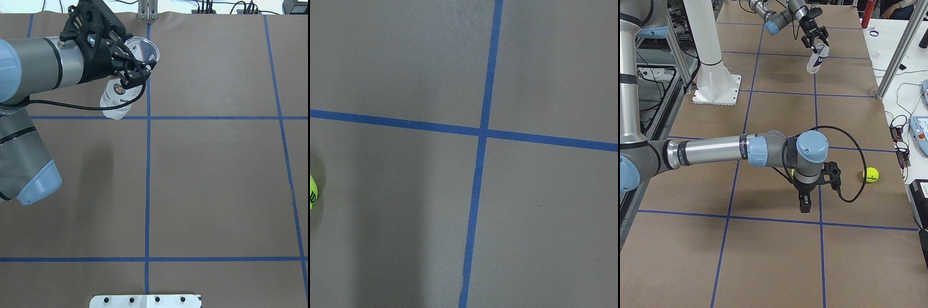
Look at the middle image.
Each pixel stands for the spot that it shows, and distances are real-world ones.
Q1. How far apart, point to point, are the spot at pixel <403, 171> and the spot at pixel <480, 86>?
A1. 14.6 cm

Q2. Say the depth of the spot at pixel <329, 283>.
A2. 37.3 cm

Q3. The spot at pixel <403, 171> is how far from the camera?
A3. 37.4 cm

